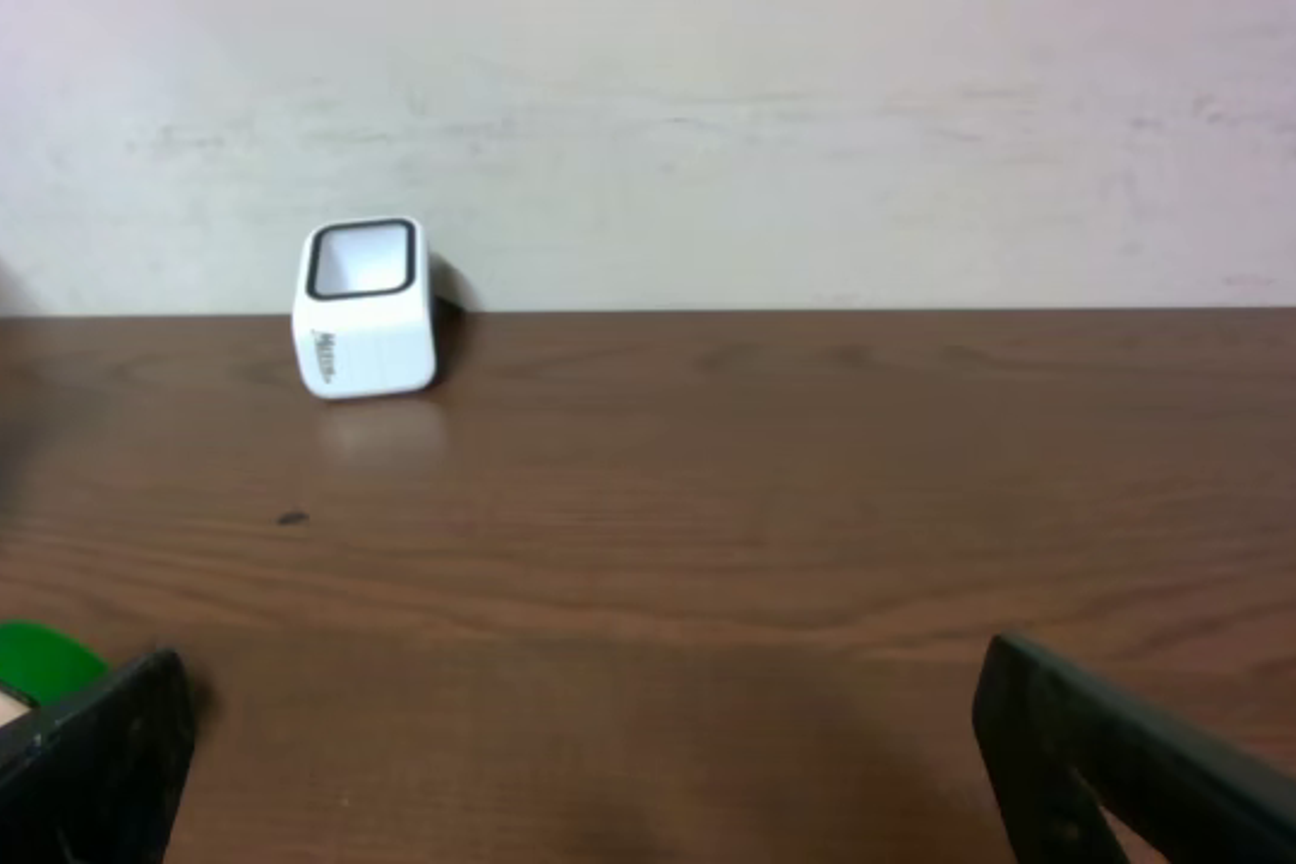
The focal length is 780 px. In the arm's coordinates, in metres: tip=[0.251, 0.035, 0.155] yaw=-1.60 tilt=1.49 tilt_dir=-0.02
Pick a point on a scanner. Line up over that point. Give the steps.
Scanner: at (363, 306)
Spot straight below the gripper: below the image
Offset right in the image: about -0.143 m
Offset up in the image: about 0.399 m
Image right, in the arm's axes = (cos(yaw), sin(yaw)) = (cos(-1.60), sin(-1.60)) = (-0.029, -1.000)
Image up, in the arm's axes = (-sin(yaw), cos(yaw)) = (1.000, -0.029)
Move = offset right * image right + offset up * image up = -0.143 * (-0.029, -1.000) + 0.399 * (1.000, -0.029) = (0.403, 0.131) m
Target = tip + move = (0.251, 0.035) + (0.403, 0.131) = (0.654, 0.166) m
Distance to move = sqrt(0.403^2 + 0.131^2) = 0.424 m
Lined up already (within 0.02 m)? 0.424 >= 0.02, so no
